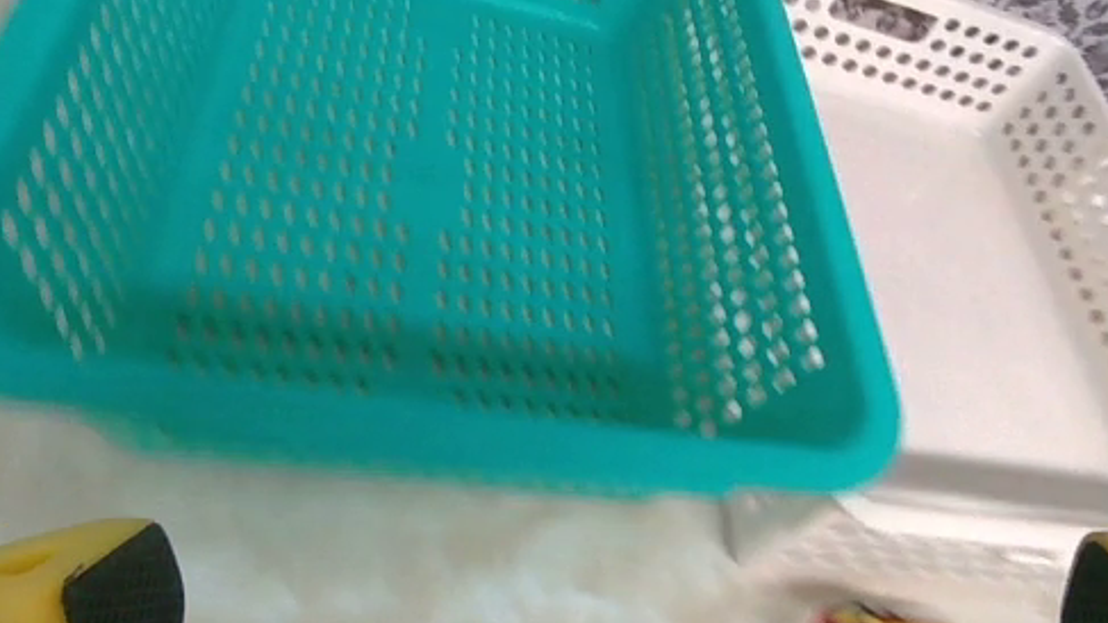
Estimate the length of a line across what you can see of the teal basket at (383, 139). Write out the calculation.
True size: about 26.5 cm
Edge pixels: (16, 8), (869, 299)
Size in pixels = sqrt((869 - 16)^2 + (299 - 8)^2) = 901 px
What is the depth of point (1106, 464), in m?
0.44
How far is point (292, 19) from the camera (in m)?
0.42
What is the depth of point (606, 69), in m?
0.49
